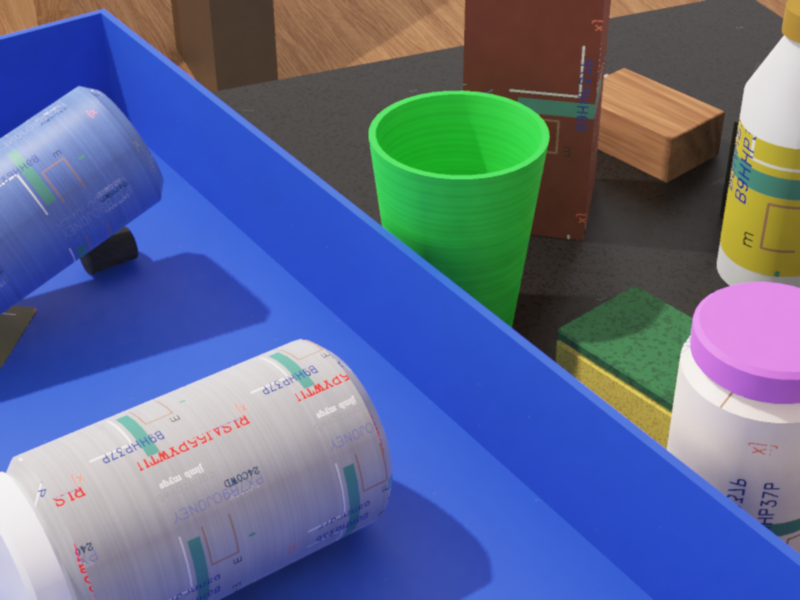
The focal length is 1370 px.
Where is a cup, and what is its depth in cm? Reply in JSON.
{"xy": [462, 210], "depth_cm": 61.1}
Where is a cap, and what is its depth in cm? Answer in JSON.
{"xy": [111, 252], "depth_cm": 72.4}
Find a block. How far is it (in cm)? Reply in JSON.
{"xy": [656, 126], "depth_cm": 80.4}
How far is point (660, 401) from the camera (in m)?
0.602
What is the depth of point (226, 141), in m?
0.739
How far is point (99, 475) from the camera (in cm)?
48.9
